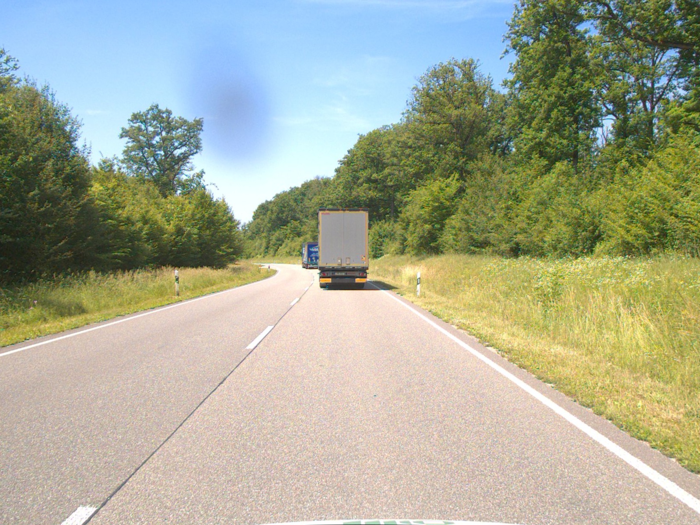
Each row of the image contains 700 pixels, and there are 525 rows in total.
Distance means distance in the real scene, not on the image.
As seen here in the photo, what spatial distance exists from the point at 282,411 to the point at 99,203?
33399 mm

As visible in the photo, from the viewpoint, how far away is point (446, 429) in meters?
6.44

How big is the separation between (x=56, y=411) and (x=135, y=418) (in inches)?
33.8

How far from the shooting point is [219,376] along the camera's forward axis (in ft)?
30.2

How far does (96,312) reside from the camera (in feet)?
67.5

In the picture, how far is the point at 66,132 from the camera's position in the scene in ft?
103

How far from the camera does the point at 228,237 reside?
73.4 m

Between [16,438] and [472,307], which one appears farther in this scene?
[472,307]

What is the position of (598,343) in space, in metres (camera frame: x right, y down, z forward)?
(4.58, 1.42, 12.94)

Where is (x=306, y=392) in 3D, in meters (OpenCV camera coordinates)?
(-0.51, 1.44, 8.20)

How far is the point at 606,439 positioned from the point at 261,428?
3028 mm

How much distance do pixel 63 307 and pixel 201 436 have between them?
16.0 m

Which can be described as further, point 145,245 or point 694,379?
point 145,245

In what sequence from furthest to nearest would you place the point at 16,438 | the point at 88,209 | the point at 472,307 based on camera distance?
the point at 88,209 > the point at 472,307 > the point at 16,438

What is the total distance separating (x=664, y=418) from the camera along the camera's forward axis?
6829 mm

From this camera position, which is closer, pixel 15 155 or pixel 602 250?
pixel 602 250

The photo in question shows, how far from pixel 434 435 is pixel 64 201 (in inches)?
1021

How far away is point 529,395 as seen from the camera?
26.6 ft

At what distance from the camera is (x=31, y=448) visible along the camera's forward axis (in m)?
5.75

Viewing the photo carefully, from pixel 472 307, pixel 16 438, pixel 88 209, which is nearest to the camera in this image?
pixel 16 438

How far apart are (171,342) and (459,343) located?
531 cm

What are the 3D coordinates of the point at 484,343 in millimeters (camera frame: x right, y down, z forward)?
(2520, 1452, 13257)

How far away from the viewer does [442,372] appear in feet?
32.3
